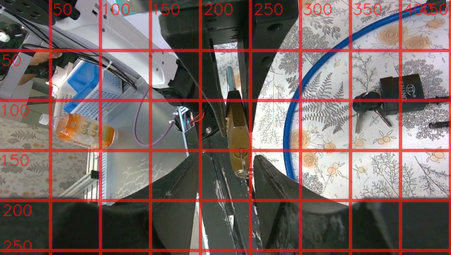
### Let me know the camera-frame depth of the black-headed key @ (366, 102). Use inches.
14

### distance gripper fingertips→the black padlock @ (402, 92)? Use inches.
12

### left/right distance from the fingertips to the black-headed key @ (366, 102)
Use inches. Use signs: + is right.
9

